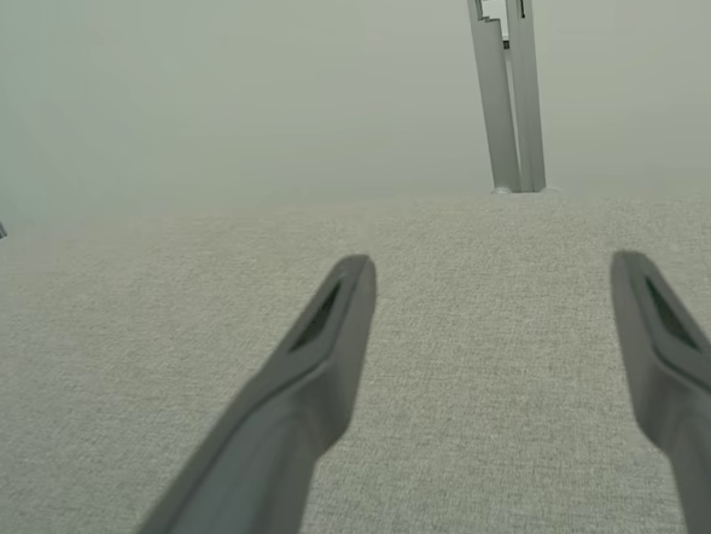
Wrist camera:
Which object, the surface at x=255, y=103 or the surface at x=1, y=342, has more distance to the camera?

The surface at x=255, y=103

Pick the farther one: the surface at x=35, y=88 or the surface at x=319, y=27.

The surface at x=35, y=88

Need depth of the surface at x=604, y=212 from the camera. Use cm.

About 41.9 cm

